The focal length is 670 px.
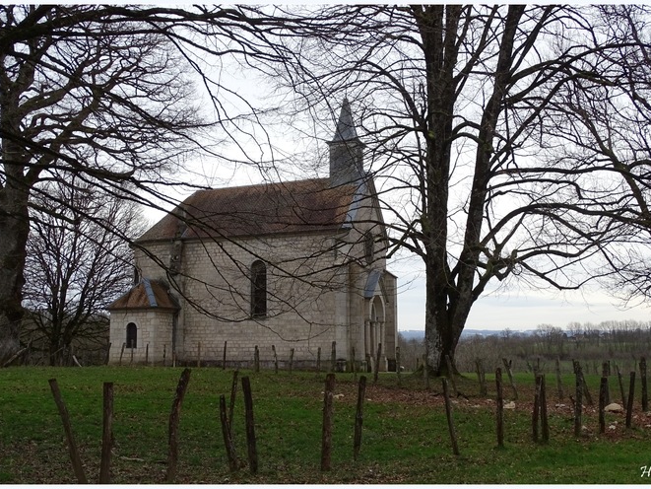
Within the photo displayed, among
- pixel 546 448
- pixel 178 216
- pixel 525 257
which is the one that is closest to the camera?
pixel 178 216

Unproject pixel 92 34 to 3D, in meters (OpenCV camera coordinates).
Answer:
(-2.13, -1.91, 6.08)

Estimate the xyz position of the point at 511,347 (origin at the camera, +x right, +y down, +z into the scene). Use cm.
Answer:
(1415, 783, 5093)

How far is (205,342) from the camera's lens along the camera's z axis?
29404mm

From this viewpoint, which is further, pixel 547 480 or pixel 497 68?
pixel 497 68

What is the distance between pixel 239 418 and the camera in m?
12.0

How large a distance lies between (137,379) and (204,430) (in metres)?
7.61

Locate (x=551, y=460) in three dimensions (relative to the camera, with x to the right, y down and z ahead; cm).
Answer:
(318, 305, 944)

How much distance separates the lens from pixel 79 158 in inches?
388

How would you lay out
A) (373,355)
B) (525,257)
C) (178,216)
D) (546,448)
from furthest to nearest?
(373,355) > (525,257) > (546,448) > (178,216)

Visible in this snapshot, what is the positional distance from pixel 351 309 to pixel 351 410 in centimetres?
1431

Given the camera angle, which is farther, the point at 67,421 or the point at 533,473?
the point at 533,473

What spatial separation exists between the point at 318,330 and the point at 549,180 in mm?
13967

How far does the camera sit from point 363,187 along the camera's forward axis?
23769 millimetres

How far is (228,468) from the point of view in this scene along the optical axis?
836cm

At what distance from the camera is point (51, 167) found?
6622 millimetres

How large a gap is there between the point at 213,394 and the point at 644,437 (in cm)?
867

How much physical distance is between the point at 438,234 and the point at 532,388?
21.1 feet

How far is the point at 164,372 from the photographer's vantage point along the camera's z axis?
67.7ft

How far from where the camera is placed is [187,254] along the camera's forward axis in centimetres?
3011

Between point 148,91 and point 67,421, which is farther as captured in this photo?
point 148,91

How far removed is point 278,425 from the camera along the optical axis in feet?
38.1

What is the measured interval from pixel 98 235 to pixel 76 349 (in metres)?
11.2
